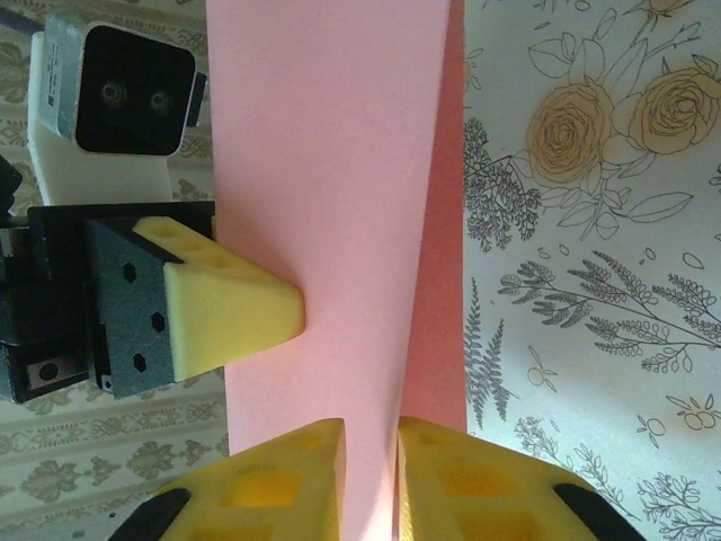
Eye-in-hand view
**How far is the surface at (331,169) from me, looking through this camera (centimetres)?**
About 11.1 cm.

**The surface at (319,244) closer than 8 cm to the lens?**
no

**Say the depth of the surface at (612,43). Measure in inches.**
The depth is 6.2 in.

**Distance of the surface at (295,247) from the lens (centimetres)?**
Its depth is about 12.4 cm.

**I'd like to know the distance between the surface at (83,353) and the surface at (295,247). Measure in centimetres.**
roughly 9.1 cm

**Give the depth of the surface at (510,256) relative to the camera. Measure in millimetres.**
I'd estimate 206 mm.

